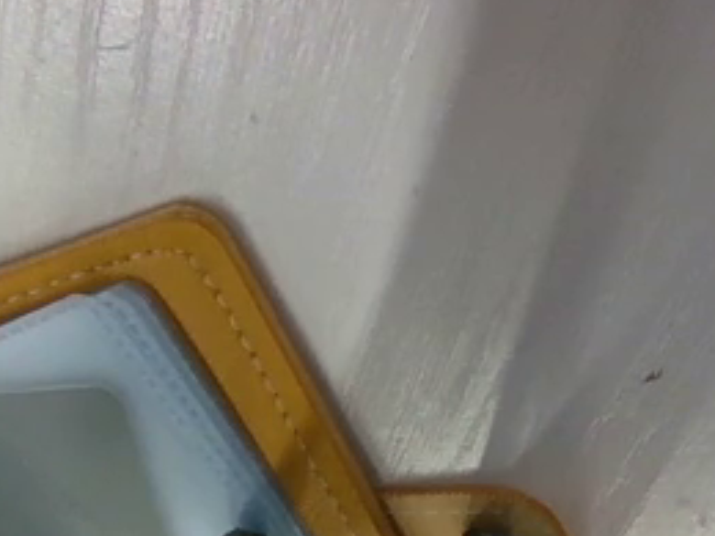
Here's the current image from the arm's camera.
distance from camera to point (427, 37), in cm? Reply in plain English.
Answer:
The distance from the camera to point (427, 37) is 11.6 centimeters.
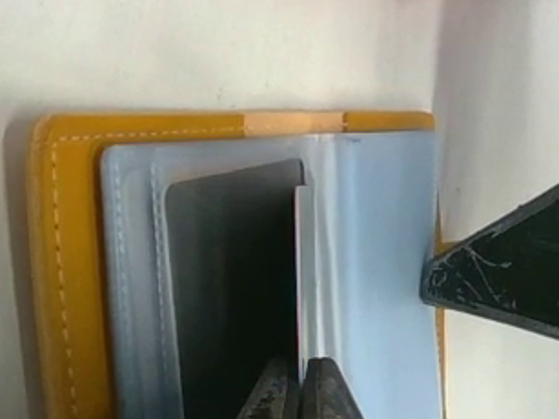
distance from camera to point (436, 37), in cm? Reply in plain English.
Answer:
The distance from the camera to point (436, 37) is 24.9 centimeters.
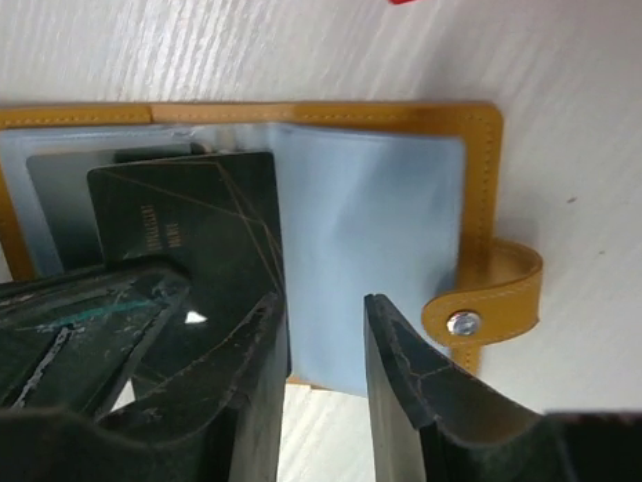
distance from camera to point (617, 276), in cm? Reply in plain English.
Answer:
The distance from the camera to point (617, 276) is 18.5 centimeters.
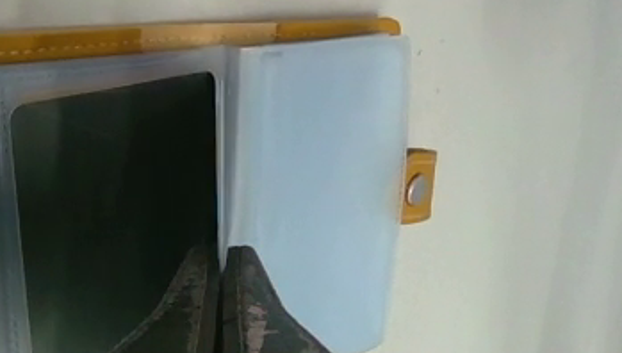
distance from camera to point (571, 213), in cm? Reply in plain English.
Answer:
The distance from the camera to point (571, 213) is 42.3 centimeters.
